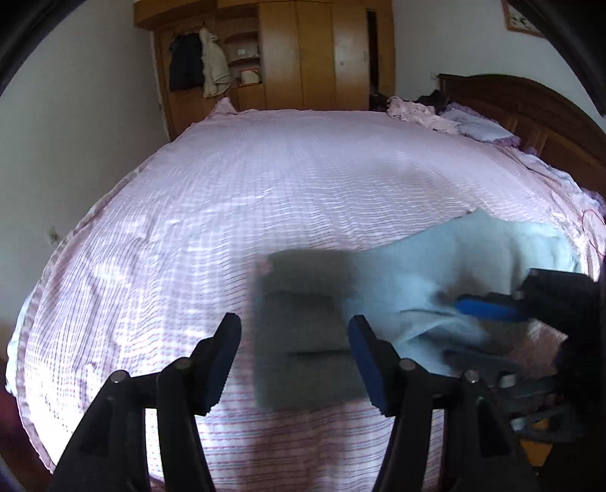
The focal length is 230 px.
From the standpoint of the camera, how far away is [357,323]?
0.10 metres

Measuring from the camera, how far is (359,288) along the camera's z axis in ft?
0.69

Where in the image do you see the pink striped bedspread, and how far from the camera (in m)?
[266,181], 0.403 m

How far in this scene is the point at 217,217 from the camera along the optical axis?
31.8 centimetres

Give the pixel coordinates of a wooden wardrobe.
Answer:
(303, 53)

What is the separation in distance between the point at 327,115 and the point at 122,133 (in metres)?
2.12

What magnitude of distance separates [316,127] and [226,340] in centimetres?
88.0

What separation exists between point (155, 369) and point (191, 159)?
1.917 ft

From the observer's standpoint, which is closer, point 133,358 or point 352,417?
point 352,417

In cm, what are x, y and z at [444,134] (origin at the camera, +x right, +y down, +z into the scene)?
(79.0, -65.7, 89.4)

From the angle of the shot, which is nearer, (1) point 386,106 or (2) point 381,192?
(2) point 381,192

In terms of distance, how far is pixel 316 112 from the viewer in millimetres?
1186

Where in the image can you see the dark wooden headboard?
(531, 105)

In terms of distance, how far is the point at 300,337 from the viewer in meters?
0.18

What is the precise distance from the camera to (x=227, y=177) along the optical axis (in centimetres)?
43.0

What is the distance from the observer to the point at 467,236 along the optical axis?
0.26 metres

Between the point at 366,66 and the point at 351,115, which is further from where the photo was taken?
the point at 366,66

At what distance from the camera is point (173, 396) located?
0.06 meters

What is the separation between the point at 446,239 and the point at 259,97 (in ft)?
9.72

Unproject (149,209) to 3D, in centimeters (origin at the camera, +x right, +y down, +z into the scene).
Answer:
(-25.6, -8.9, 35.3)
